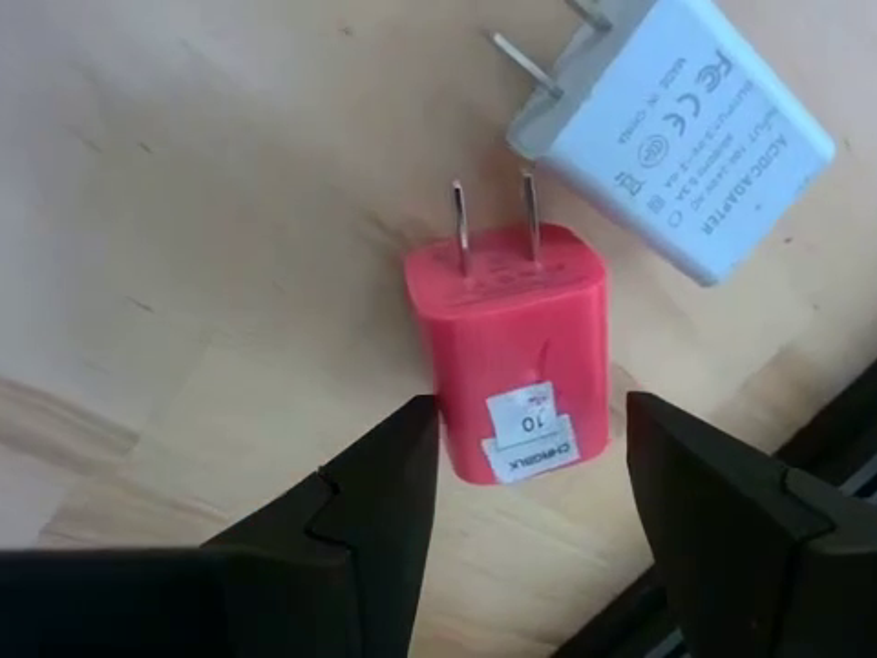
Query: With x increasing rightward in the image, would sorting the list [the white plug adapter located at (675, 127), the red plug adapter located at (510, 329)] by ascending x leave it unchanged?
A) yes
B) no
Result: B) no
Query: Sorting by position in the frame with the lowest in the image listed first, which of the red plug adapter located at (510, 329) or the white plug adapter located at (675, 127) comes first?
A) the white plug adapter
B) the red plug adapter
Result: B) the red plug adapter
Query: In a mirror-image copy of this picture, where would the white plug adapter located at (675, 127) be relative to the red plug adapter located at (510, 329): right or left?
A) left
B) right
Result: A) left
